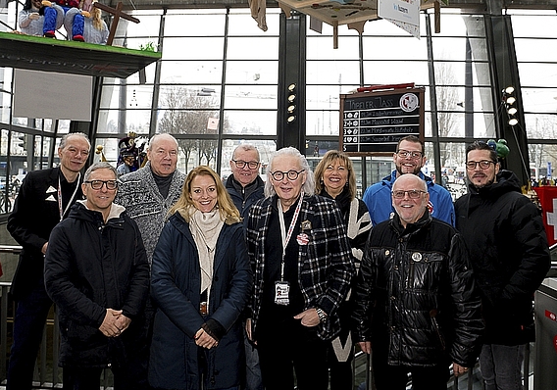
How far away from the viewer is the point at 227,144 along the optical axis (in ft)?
31.2

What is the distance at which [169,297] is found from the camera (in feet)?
7.41

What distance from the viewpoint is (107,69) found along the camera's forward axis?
3137mm

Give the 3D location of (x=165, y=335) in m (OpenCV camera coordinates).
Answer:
(-0.52, 0.64, 2.32)

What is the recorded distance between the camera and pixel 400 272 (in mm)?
2276

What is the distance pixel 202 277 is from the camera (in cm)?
234

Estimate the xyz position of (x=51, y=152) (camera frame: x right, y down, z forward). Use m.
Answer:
(-4.38, -0.82, 9.73)

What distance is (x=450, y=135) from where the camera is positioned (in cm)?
948

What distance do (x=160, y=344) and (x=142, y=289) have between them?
10.7 inches

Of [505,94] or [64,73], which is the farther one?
[505,94]

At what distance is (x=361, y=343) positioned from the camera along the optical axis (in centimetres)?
245

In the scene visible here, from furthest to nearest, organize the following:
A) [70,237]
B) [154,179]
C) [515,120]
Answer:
[515,120], [154,179], [70,237]

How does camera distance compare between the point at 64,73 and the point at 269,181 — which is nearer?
the point at 269,181

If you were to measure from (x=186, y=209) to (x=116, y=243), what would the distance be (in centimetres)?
37

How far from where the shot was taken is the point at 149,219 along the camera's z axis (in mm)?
2679

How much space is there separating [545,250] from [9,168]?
8.34 m

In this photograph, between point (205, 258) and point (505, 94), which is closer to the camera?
point (205, 258)

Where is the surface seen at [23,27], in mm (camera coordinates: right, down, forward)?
(-1404, -919, 2769)

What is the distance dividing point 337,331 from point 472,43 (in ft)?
29.3

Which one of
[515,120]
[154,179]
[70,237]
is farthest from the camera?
[515,120]

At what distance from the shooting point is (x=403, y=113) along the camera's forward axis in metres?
5.48

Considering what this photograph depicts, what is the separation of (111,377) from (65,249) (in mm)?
5267

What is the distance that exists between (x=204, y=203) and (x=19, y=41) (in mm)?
1349
